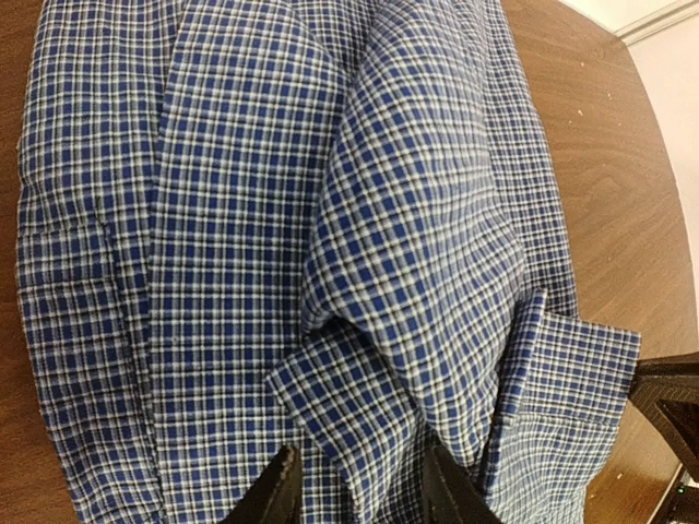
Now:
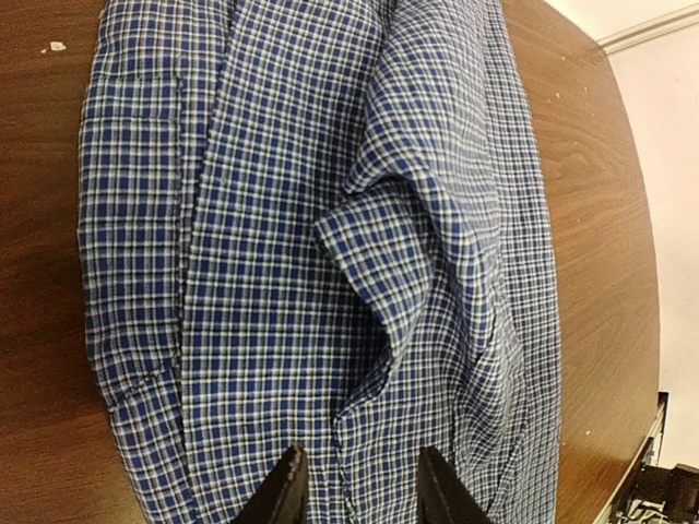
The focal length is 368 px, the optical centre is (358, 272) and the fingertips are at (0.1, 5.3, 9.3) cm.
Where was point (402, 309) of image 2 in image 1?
[372, 459]
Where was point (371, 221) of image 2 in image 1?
[332, 363]
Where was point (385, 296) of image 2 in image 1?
[353, 451]
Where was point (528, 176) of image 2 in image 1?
[546, 221]
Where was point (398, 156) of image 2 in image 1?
[351, 297]
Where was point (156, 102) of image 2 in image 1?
[86, 256]
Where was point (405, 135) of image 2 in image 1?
[365, 265]
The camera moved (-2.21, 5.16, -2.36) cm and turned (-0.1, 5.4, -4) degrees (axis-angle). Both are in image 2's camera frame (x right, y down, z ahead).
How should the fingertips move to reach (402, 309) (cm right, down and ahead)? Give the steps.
In image 1: (372, 459)
Lens distortion: too large to triangulate
Depth ≈ 13.1 cm
Right of the camera = (x - centre x) × depth / focal length = (402 - 358) × 13.1 / 368 = 1.6 cm
Down from the camera = (y - centre y) × depth / focal length = (309 - 272) × 13.1 / 368 = 1.3 cm
From the fingertips = (right, down, depth) - fingertips = (1.6, 1.3, 13.1) - (0.1, 5.3, 9.3) = (1.5, -4.0, 3.8) cm
Would closing now pinch that exact spot? no
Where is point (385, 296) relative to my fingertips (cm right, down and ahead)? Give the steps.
In image 1: (353, 451)
Lens distortion: too large to triangulate
Depth ≈ 12.8 cm
Right of the camera = (x - centre x) × depth / focal length = (385 - 358) × 12.8 / 368 = 0.9 cm
Down from the camera = (y - centre y) × depth / focal length = (296 - 272) × 12.8 / 368 = 0.8 cm
From the fingertips = (right, down, depth) - fingertips = (0.9, 0.8, 12.8) - (0.1, 5.3, 9.3) = (0.8, -4.5, 3.5) cm
Would closing now pinch that exact spot? no
